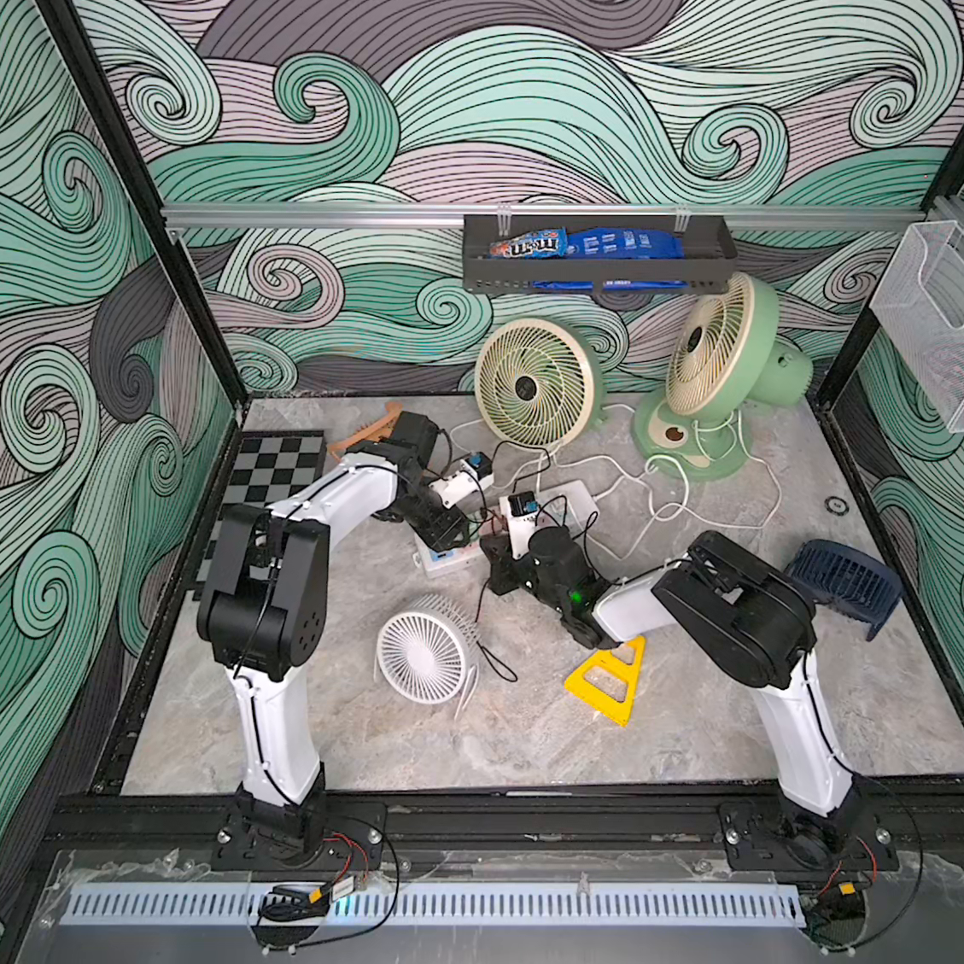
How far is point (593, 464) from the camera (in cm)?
112.0
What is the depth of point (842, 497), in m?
1.077
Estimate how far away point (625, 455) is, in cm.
113.7
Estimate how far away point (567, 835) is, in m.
0.758
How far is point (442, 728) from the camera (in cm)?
83.2
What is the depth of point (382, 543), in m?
1.020
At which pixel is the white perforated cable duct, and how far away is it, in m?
(171, 904), 0.709 m
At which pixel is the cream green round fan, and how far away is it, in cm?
(540, 383), 105.2 cm
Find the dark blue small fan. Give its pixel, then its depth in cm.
(860, 587), 83.0 cm
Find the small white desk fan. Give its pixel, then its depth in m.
(423, 651), 0.799 m
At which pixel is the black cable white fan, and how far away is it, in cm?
(427, 653), 79.7 cm
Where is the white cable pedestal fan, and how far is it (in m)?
(695, 430), 1.104 m
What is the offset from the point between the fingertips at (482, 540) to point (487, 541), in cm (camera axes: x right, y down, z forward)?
1.0, -0.1, -2.5
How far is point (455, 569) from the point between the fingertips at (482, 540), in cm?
6.1
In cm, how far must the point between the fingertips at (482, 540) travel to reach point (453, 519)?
12.7
